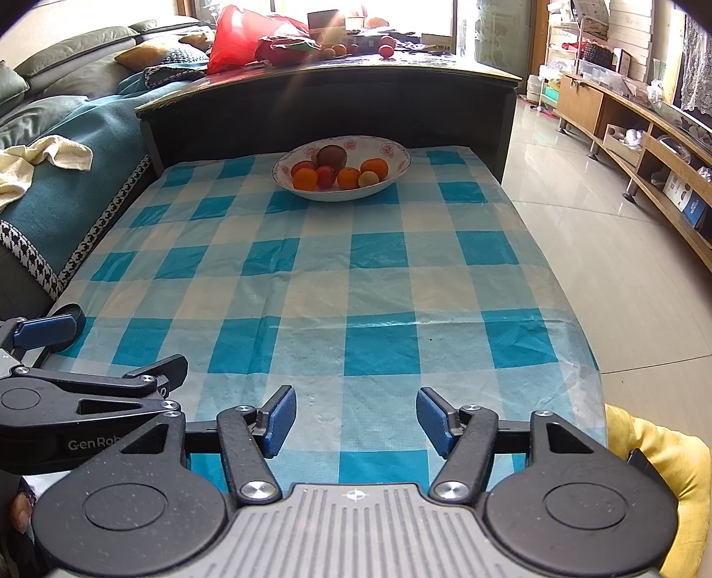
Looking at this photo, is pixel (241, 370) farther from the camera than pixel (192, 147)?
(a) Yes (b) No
b

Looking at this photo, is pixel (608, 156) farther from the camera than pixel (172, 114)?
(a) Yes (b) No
a

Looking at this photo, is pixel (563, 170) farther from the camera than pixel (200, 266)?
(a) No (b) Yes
b

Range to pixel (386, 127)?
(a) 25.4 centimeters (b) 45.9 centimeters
b

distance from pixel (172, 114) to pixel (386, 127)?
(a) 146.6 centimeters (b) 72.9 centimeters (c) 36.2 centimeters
c

